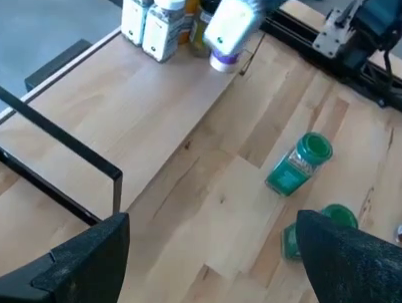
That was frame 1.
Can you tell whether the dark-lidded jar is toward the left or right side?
Left.
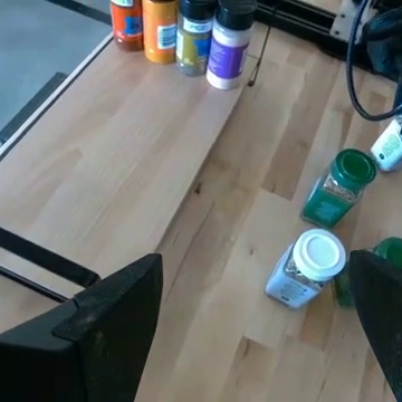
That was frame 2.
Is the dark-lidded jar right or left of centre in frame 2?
Right.
